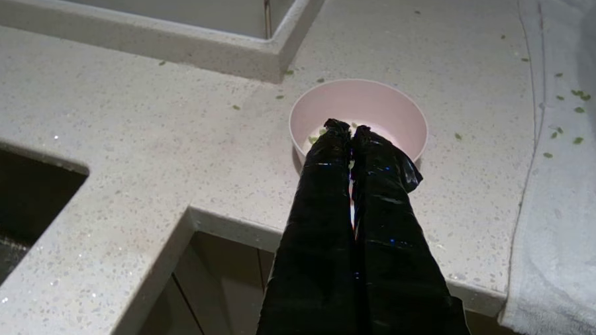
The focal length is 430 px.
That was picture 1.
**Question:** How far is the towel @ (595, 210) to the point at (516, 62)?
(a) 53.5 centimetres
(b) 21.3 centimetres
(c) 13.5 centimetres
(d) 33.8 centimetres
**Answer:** (b)

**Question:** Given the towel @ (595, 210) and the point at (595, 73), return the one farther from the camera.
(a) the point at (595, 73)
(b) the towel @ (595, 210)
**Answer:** (a)

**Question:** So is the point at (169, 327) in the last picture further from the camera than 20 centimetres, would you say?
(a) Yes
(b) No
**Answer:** (a)

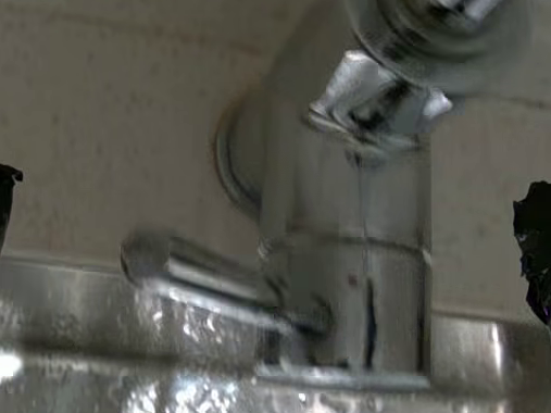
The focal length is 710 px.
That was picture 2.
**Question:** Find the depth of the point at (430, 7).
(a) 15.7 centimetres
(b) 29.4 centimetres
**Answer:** (a)

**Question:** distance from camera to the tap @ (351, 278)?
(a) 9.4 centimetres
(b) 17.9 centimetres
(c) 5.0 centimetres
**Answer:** (b)

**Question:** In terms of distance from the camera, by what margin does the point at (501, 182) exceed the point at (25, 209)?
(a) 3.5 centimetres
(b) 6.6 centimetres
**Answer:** (b)

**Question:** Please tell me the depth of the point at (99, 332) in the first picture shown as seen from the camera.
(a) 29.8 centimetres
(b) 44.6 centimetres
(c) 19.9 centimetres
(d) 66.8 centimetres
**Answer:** (a)

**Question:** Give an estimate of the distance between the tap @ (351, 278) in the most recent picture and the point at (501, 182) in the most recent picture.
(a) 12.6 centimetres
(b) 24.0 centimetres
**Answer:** (a)

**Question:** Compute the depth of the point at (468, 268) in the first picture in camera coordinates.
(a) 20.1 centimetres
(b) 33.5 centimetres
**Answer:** (b)

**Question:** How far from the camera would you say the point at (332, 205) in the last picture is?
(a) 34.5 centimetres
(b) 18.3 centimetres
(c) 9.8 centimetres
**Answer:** (b)

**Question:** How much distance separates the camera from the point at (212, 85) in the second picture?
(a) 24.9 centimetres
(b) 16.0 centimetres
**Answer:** (a)

